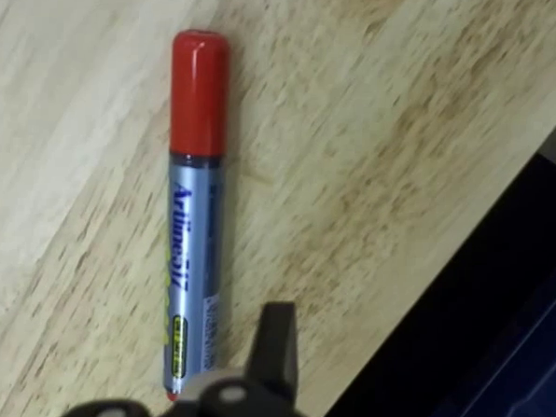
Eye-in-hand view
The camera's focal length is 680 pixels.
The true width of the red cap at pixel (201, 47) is 1.6 cm.
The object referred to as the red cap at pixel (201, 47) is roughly 3.7 cm long.
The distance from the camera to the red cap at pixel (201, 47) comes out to 20.1 cm.
